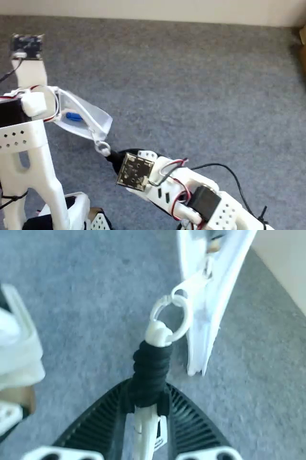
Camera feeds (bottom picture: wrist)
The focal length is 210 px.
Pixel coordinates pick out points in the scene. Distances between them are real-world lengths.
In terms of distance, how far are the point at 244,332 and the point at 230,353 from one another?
0.06m

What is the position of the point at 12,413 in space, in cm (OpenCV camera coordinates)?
(-12.9, 6.0, 19.0)

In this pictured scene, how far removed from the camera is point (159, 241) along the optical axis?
0.41 meters

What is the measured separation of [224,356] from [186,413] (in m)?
0.23

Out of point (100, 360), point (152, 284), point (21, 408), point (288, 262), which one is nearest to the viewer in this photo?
point (21, 408)

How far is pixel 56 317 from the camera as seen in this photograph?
26.4cm

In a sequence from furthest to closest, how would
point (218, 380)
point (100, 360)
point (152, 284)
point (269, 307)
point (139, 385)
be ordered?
point (269, 307)
point (152, 284)
point (218, 380)
point (100, 360)
point (139, 385)

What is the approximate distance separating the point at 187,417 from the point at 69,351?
0.626ft

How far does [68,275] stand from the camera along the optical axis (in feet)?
0.99

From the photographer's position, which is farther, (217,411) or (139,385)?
(217,411)

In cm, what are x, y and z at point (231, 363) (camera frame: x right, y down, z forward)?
(10.5, 2.7, 31.3)

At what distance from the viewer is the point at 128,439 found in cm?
21.9

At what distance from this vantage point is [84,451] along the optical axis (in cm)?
7.6

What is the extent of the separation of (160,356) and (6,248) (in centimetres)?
31.3

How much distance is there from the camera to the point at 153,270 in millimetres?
366

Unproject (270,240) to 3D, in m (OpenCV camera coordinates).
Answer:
(0.264, -0.246, 0.506)

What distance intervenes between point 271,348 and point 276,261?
26.2 cm

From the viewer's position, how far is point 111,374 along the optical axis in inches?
9.79

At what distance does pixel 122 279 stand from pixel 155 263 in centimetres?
7.9

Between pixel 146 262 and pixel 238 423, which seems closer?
pixel 238 423

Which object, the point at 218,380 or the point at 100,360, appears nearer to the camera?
the point at 100,360

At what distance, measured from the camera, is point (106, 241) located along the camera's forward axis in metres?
0.37

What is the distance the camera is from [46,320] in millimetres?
257
